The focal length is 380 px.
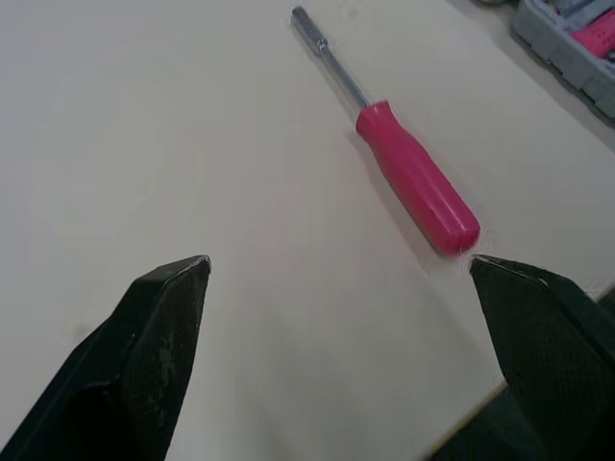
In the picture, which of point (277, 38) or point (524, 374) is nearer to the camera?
point (524, 374)

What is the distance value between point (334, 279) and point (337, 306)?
1.3 centimetres

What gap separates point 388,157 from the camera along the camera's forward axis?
0.199 metres

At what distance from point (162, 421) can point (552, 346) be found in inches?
2.82

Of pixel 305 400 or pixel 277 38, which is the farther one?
pixel 277 38

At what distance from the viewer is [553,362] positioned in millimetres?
67

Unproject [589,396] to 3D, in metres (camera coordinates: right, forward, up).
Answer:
(0.045, 0.060, -0.026)

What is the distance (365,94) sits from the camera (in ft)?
0.733

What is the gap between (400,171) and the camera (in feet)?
0.636

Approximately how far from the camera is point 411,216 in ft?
0.635

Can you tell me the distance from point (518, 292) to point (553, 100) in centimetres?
20.5

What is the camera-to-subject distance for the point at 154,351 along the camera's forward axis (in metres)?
0.065

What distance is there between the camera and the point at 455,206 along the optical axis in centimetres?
17.8

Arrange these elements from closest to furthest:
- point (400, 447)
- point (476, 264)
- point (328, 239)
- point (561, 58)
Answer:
point (476, 264) < point (400, 447) < point (328, 239) < point (561, 58)

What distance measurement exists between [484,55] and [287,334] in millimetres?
214

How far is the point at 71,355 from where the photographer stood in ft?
0.198

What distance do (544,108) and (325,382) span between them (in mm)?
205

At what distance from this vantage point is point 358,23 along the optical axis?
9.70 inches

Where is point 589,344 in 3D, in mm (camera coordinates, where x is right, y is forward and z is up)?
(45, 60, -18)

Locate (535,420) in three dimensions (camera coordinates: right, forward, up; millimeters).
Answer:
(44, 73, -36)

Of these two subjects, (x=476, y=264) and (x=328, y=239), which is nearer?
(x=476, y=264)

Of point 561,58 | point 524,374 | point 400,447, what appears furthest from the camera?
point 561,58

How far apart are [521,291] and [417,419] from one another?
3.94 inches
